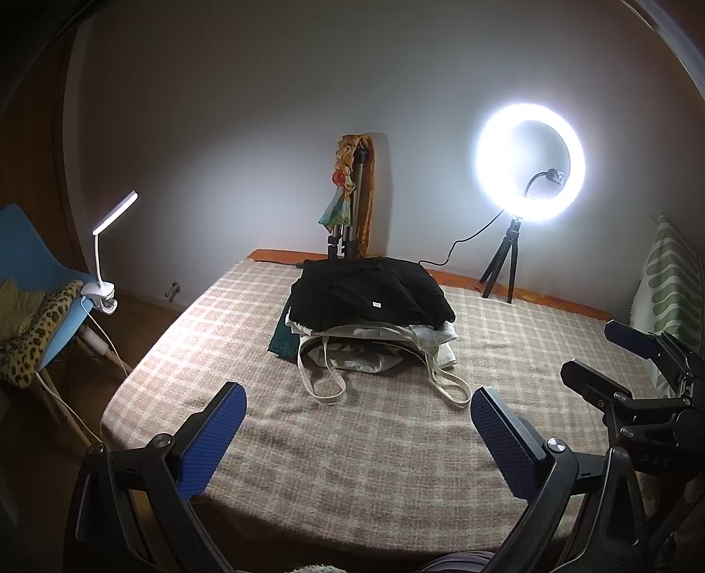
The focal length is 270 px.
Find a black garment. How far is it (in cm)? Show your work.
Pixel: (339, 291)
Edge pixels: (291, 295), (442, 292)
Apparent span = √((442 - 291)² + (295 - 292)²) = 151 px
Physical span ≈ 29.2 cm
Distance from the camera = focal length · physical span / apparent span = 270 · 29.2 / 151 = 52.2 cm
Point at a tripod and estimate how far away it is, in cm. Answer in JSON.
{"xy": [510, 239], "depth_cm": 56.0}
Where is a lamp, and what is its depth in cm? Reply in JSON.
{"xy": [495, 140], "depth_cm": 43.9}
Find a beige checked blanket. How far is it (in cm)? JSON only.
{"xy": [387, 468], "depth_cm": 33.8}
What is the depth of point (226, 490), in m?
0.294
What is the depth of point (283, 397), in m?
0.426
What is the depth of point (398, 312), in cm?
45.3
